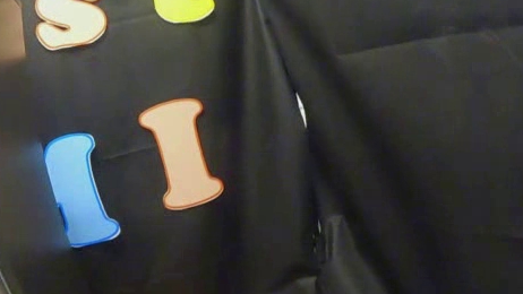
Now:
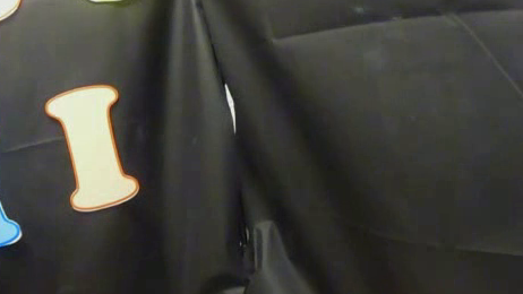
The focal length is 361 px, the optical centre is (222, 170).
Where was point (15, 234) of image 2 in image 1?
[114, 231]
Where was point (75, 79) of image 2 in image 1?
[163, 94]
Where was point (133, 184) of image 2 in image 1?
[218, 185]
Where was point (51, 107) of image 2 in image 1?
[144, 119]
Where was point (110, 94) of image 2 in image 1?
[195, 106]
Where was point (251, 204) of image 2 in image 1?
[323, 200]
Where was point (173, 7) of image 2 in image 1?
[244, 24]
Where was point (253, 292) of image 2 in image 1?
[323, 280]
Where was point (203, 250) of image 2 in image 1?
[280, 243]
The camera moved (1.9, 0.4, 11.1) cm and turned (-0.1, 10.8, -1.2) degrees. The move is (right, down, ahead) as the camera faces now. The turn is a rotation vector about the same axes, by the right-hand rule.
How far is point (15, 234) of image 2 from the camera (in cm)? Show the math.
Match in image 1: (114, 231)
Lens distortion: too large to triangulate
Depth by eye ≈ 66.7 cm
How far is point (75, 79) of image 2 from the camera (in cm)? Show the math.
Match in image 1: (163, 94)
Lens distortion: too large to triangulate
Depth by eye ≈ 73.4 cm
